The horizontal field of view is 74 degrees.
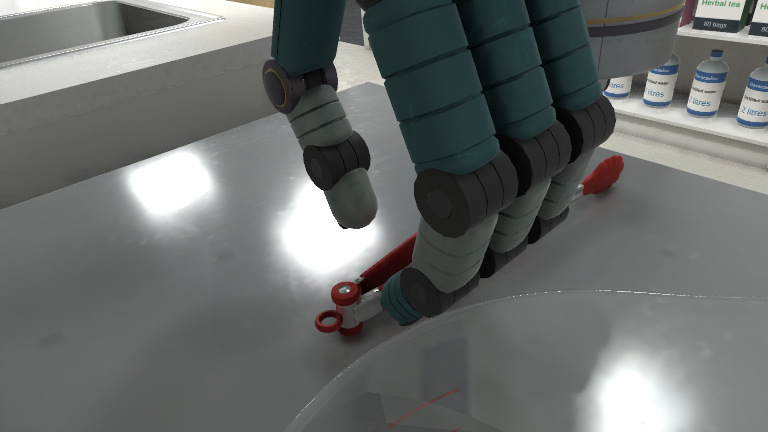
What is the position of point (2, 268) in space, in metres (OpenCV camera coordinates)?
(-0.289, 0.040, 0.383)

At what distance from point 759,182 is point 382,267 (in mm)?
2228

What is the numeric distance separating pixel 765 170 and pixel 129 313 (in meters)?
2.443

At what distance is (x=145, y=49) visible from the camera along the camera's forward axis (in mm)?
702

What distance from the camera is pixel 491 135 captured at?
0.181 meters

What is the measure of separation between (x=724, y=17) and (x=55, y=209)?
2356mm

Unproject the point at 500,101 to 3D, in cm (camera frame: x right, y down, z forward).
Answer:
(4.4, -4.3, 19.1)

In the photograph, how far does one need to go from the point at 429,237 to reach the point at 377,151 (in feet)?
1.039

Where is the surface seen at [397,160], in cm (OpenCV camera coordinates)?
(1.3, -5.3, 48.4)

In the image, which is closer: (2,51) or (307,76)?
(307,76)

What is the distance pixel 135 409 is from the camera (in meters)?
0.263

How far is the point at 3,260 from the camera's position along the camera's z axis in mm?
392

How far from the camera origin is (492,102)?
7.60 inches

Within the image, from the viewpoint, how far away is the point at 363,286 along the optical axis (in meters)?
0.306

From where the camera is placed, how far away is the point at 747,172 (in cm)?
205.0

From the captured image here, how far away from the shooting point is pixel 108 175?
50.7 cm

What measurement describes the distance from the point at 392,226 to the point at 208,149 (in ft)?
0.854

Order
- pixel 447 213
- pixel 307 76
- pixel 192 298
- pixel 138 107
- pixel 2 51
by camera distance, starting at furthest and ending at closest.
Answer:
pixel 2 51 → pixel 138 107 → pixel 192 298 → pixel 307 76 → pixel 447 213

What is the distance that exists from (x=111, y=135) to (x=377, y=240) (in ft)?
1.400

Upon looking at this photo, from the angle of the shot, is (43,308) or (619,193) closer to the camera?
(43,308)

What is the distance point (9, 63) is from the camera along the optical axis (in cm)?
67.8

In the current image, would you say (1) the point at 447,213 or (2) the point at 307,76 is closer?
(1) the point at 447,213

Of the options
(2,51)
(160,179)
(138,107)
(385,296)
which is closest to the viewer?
(385,296)
